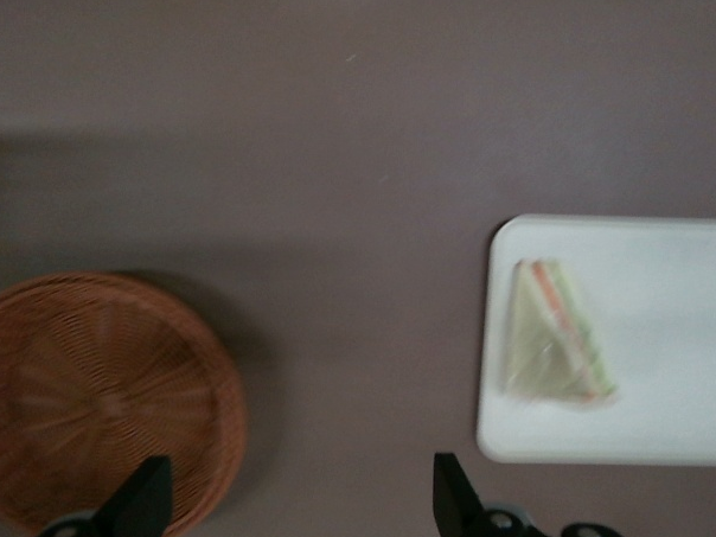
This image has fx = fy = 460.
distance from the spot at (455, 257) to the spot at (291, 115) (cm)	21.7
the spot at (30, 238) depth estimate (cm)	47.5
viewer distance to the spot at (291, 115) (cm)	45.5
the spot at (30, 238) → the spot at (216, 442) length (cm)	28.3
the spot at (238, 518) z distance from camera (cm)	51.4
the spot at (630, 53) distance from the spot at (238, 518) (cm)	63.7
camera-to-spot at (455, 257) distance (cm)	47.1
